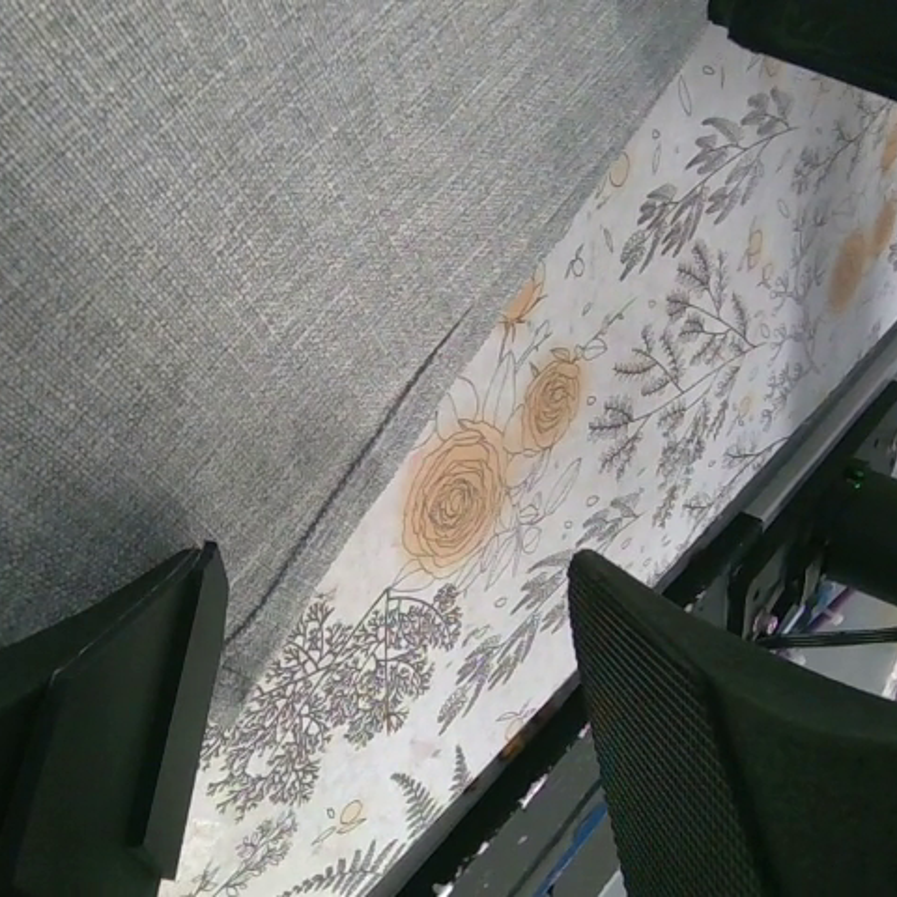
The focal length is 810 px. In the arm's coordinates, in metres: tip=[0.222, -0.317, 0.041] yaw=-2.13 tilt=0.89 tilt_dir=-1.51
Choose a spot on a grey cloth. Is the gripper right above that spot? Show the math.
Grey cloth: at (70, 260)
Where the gripper would land: (294, 508)
Offset right in the picture ≈ -0.039 m
Offset up in the picture ≈ 0.056 m
Picture right, in the arm's axes = (cos(yaw), sin(yaw)) = (cos(-2.13), sin(-2.13)) = (-0.531, -0.848)
Picture up, in the arm's axes = (-sin(yaw), cos(yaw)) = (0.848, -0.531)
Move = offset right × picture right + offset up × picture up = -0.039 × (-0.531, -0.848) + 0.056 × (0.848, -0.531) = (0.068, 0.003) m
Goal = tip + move = (0.222, -0.317) + (0.068, 0.003) = (0.290, -0.314) m
Distance to move = √(0.068² + 0.003²) = 0.068 m
Lined up (within 0.02 m)? 0.068 ≥ 0.02, so no
